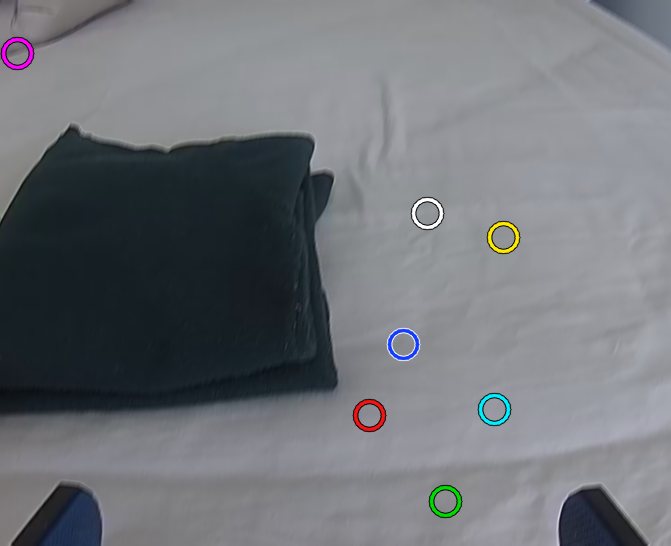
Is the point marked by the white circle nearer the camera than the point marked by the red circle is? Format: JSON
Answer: {"estimate": false}
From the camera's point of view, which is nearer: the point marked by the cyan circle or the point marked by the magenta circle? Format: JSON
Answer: {"estimate": "point marked by the cyan circle"}
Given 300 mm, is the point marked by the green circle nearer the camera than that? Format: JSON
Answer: {"estimate": true}
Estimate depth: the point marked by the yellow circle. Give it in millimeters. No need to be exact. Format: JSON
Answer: {"estimate_mm": 378}
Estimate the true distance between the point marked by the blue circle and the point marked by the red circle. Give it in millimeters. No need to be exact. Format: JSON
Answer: {"estimate_mm": 52}
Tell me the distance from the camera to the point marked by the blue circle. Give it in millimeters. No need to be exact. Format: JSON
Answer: {"estimate_mm": 304}
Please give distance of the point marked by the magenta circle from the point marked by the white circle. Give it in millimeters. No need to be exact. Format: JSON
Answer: {"estimate_mm": 979}
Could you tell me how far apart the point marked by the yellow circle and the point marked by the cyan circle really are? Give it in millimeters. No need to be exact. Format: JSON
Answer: {"estimate_mm": 150}
